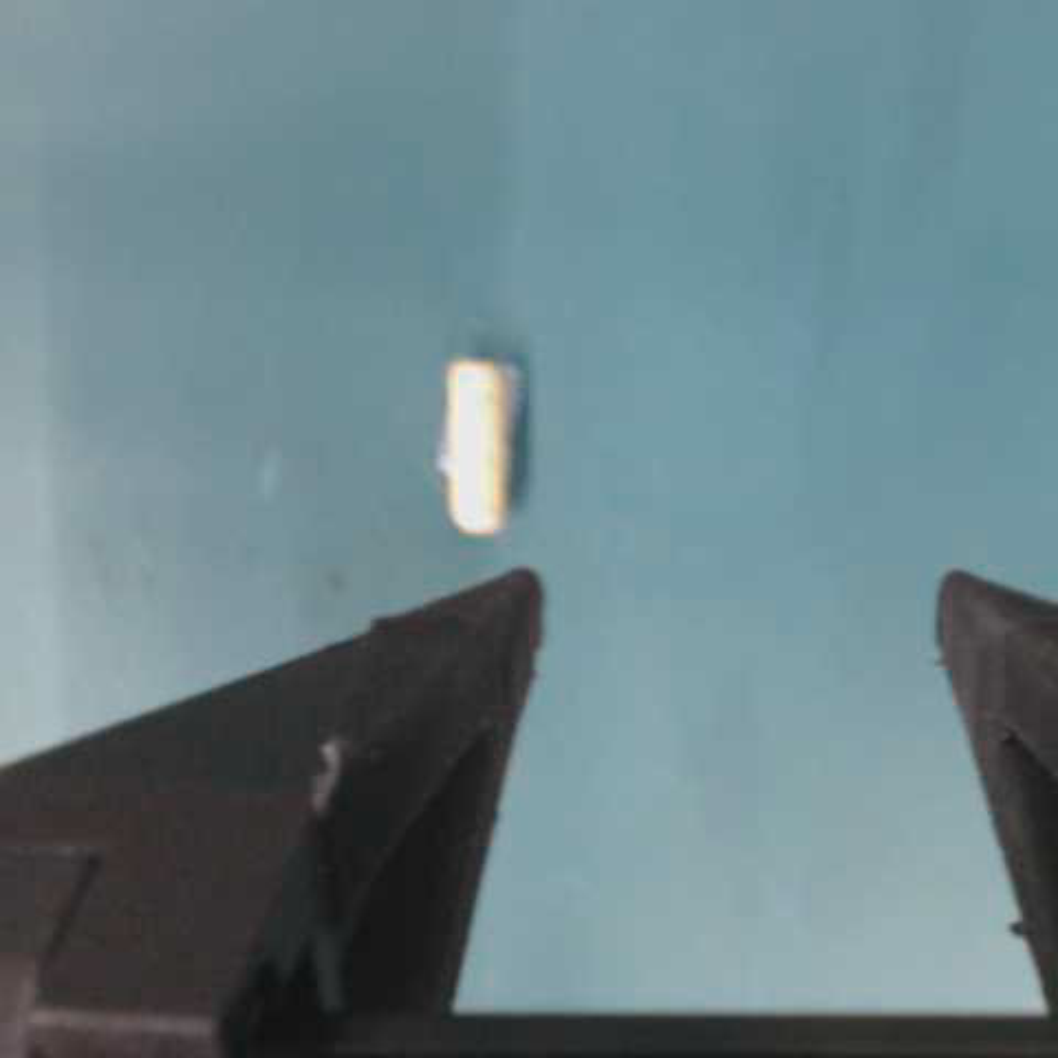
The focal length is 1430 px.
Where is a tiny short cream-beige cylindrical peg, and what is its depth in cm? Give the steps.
Pixel: (479, 446)
Endpoints: (472, 534), (481, 360)
Span in the image = √((481 − 472)² + (534 − 360)²) = 174 px
Physical span ≈ 2.7 cm
Depth = focal length × physical span ÷ span in the image = 1430 × 2.7 ÷ 174 = 22.2 cm
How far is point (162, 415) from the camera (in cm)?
21.9
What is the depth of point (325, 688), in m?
0.105
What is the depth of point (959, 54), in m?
0.220
